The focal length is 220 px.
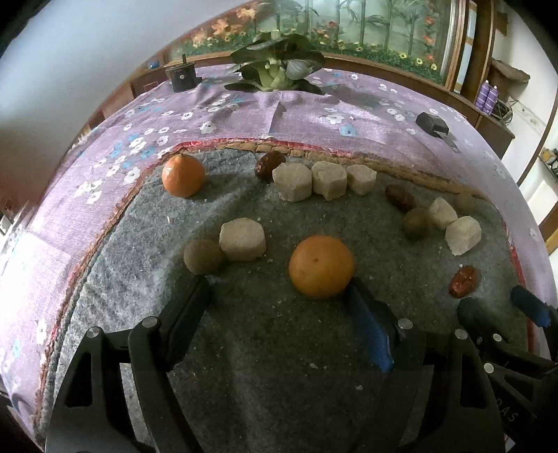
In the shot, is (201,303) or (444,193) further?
(444,193)

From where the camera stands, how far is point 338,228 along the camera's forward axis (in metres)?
0.144

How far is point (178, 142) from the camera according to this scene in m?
0.226

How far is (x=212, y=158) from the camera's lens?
184 mm

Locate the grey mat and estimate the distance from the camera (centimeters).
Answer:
[262, 348], 9.7 centimeters

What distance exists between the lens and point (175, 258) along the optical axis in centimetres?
12.4

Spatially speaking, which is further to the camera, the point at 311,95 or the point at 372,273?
the point at 311,95

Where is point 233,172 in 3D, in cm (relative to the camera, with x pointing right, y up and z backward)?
(-3.7, 4.7, -17.7)

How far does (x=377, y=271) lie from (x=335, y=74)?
531 millimetres

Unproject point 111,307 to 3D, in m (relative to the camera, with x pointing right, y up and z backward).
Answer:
(-0.109, -0.052, -0.103)

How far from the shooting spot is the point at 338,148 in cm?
20.2

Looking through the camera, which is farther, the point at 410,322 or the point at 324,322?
the point at 324,322

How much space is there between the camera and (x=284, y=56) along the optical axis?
26.0cm

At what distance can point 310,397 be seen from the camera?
0.263 feet

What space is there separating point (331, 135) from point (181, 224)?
7.28 inches

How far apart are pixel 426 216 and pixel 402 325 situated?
9.3cm

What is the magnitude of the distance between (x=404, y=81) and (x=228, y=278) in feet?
4.519

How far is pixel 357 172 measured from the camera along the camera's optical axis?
157 millimetres
